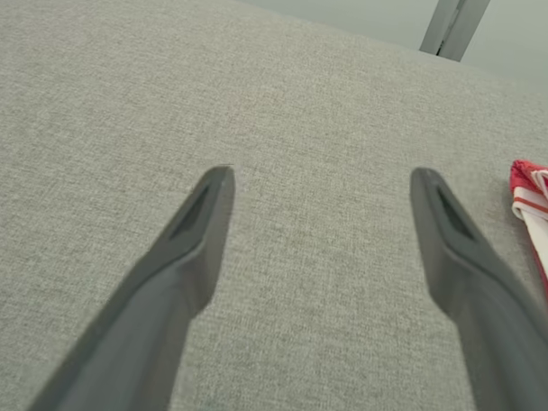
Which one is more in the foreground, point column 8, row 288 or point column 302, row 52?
The closer one is point column 8, row 288.
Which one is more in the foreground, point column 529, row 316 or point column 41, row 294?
The closer one is point column 529, row 316.
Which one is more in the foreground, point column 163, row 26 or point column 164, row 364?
The closer one is point column 164, row 364.
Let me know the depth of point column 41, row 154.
Close to 0.23 metres.
